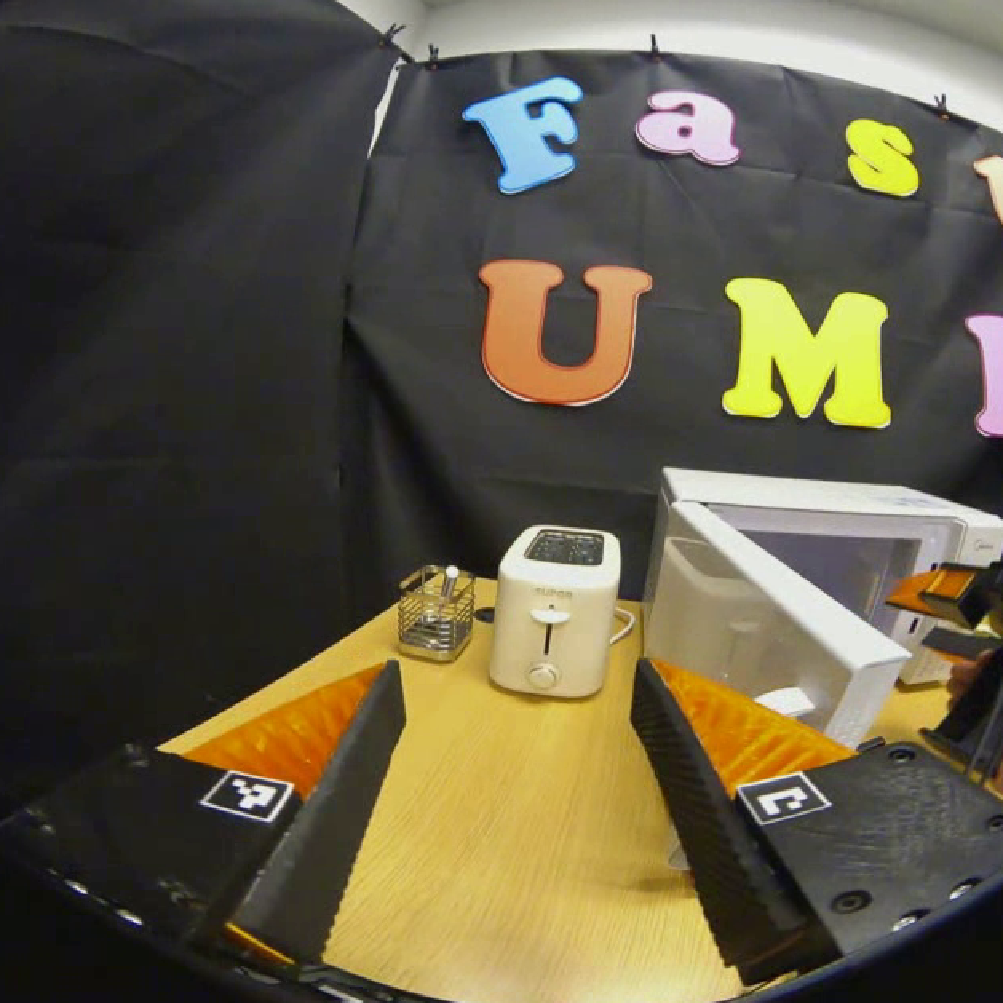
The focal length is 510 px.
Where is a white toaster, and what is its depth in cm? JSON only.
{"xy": [559, 567], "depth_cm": 47.8}
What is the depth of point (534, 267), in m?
0.88
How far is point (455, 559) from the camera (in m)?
0.93
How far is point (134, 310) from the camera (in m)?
0.52
